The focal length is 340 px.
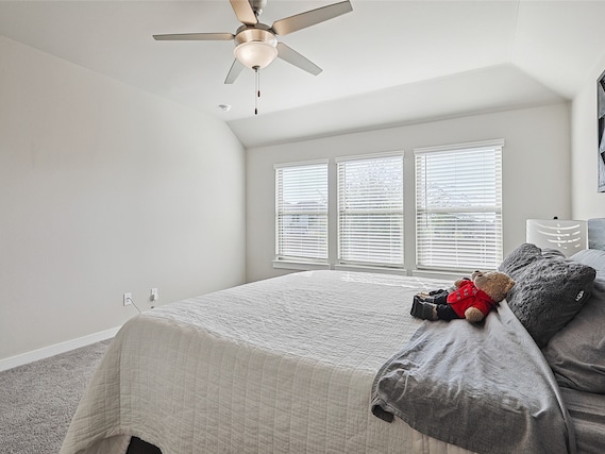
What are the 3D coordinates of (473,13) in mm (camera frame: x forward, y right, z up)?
(2470, 1203, 1506)

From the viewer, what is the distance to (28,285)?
2.83m

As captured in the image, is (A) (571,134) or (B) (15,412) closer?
(B) (15,412)

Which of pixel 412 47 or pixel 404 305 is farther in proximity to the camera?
pixel 412 47

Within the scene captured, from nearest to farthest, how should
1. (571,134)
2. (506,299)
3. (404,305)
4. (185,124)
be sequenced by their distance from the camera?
1. (506,299)
2. (404,305)
3. (571,134)
4. (185,124)

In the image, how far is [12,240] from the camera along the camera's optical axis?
8.94 ft

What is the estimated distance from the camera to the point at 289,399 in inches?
43.9

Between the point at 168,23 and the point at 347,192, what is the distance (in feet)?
9.50

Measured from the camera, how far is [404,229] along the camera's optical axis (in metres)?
4.29

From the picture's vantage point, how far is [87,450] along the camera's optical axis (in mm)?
1480

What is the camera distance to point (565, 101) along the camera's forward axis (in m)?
3.49

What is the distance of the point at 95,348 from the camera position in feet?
10.4

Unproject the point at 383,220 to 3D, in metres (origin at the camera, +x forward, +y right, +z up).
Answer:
(4.46, 1.03, 0.08)

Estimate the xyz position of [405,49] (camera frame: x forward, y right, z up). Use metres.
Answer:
(2.93, 0.86, 1.50)

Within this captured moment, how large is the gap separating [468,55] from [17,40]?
3783 millimetres

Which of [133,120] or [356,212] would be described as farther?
[356,212]

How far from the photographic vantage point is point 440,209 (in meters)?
4.09

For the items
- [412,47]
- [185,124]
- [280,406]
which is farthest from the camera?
[185,124]

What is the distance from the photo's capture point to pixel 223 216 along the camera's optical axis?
193 inches

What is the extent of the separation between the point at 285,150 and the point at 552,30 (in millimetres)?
3282

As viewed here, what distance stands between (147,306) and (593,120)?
4.48 m

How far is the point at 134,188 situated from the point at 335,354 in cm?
327

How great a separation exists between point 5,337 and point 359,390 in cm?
308
